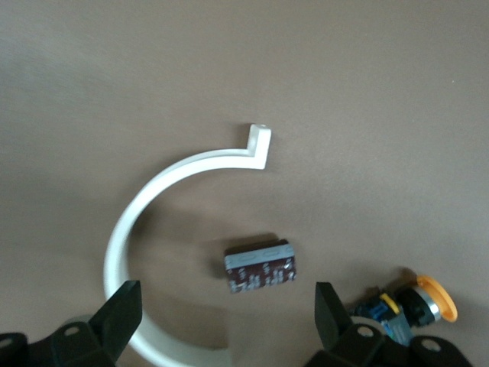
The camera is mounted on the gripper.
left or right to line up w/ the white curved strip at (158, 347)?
Left.
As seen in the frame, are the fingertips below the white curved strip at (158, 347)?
No.
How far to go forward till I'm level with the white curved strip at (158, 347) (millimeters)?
About 30 millimeters.
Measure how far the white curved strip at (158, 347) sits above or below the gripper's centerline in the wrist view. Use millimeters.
Down: 49 millimeters.
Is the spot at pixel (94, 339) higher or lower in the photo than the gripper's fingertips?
Lower.
